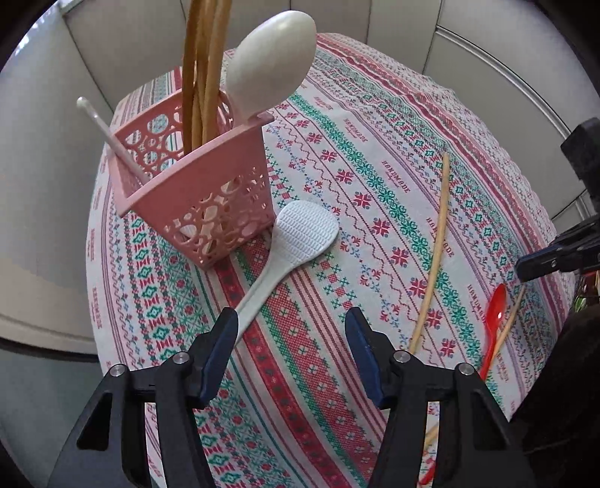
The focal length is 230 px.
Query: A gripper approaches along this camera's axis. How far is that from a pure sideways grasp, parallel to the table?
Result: ~66 deg
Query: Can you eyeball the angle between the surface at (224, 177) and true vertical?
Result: ~11 deg
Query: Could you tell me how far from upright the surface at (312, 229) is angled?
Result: ~82 deg
